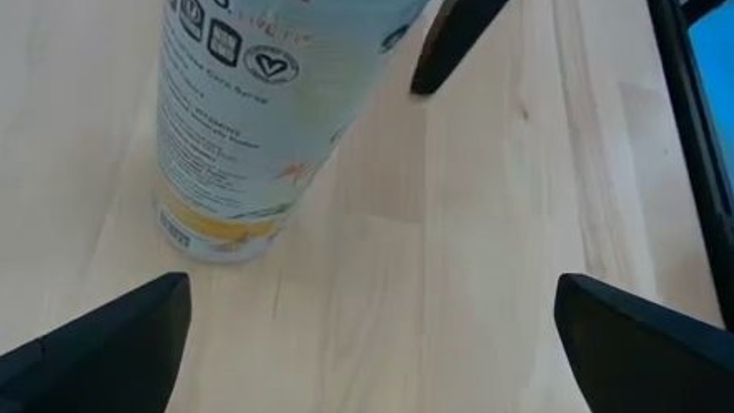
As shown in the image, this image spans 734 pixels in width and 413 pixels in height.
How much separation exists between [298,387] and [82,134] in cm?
13.9

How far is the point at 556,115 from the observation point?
13.11 inches

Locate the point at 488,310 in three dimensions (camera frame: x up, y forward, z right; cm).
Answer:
(-4.9, 26.0, 5.7)

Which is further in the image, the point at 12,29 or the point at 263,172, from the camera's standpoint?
the point at 12,29

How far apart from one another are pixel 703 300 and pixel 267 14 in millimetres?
314

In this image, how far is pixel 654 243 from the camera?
32.1 cm

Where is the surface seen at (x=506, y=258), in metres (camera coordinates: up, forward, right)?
(-0.026, 0.276, 0.069)

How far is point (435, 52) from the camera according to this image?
116 millimetres

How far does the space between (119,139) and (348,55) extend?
6.09 inches

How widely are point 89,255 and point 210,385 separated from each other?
6.9 centimetres

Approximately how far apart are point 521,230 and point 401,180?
70mm

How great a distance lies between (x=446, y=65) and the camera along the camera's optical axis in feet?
0.39

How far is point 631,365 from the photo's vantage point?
8.7 cm

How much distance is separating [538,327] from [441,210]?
0.07 m

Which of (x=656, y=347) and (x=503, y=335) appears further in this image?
(x=503, y=335)

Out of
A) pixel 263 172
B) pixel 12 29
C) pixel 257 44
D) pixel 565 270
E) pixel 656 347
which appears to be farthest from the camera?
pixel 565 270

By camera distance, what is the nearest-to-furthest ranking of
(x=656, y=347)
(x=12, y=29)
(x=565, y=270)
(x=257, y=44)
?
(x=656, y=347) < (x=257, y=44) < (x=12, y=29) < (x=565, y=270)

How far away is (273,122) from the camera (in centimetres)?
12.4

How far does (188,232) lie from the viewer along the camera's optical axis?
0.19 meters

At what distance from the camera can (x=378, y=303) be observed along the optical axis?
0.24m

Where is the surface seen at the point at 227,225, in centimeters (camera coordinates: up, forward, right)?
(-0.6, 17.5, -4.6)

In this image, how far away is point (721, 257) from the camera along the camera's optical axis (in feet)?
1.09
